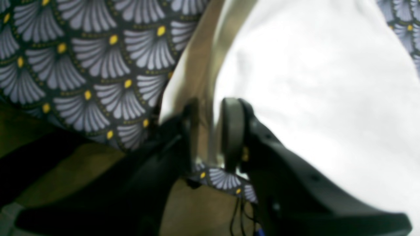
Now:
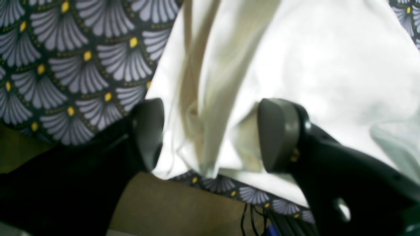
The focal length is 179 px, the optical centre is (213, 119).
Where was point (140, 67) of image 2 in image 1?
[164, 56]
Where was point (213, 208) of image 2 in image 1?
[198, 211]
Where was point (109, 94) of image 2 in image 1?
[129, 81]
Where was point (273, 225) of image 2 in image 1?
[262, 229]
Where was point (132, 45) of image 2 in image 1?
[159, 33]
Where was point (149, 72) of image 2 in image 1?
[172, 62]
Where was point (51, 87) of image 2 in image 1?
[70, 68]
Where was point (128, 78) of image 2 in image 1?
[150, 66]
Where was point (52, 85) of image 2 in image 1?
[71, 66]
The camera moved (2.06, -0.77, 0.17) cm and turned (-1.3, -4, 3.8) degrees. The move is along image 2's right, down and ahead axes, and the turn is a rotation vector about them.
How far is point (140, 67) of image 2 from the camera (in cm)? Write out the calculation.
In image 1: (164, 56)
Lens distortion: small
Without the rotation = (164, 56) rotated by (1.3, 4, -3.8) degrees = (173, 55)
Parallax in x = 173 - 140 = 33 px
Pixels from centre = 173 - 213 = -40 px
Depth = (focal length * move right - pixels from centre * move ahead) / parallax = (179 * 2.06 - (-40) * 0.17) / 33 = (368.74 - (-6.8)) / 33 = 375.54 / 33 = 11.4 cm
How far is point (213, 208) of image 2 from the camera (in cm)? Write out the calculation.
In image 1: (198, 211)
Lens distortion: small
Without the rotation = (198, 211) rotated by (1.3, 4, -3.8) degrees = (217, 206)
Parallax in x = 217 - 213 = 4 px, too small to triangulate
Depth ≈ 111.2 cm
